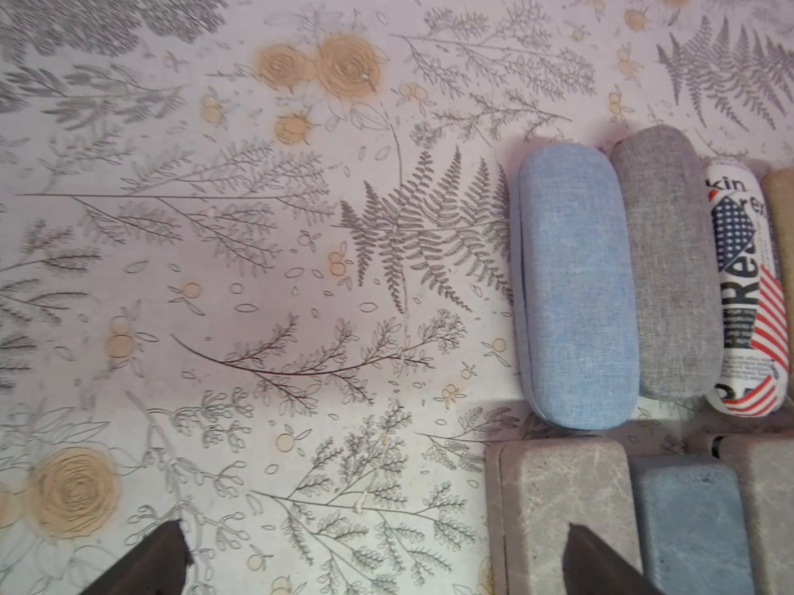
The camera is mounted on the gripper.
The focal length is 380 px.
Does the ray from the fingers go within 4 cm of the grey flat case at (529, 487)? No.
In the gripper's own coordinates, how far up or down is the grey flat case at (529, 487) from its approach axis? Move 6.2 cm down.
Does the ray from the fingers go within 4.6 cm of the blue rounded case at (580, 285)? No.
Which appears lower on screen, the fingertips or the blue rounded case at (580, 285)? In the image, the fingertips appear lower than the blue rounded case at (580, 285).
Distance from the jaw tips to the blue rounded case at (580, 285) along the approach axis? Close to 12.9 cm.
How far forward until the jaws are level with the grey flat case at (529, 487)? Looks like 6.8 cm.
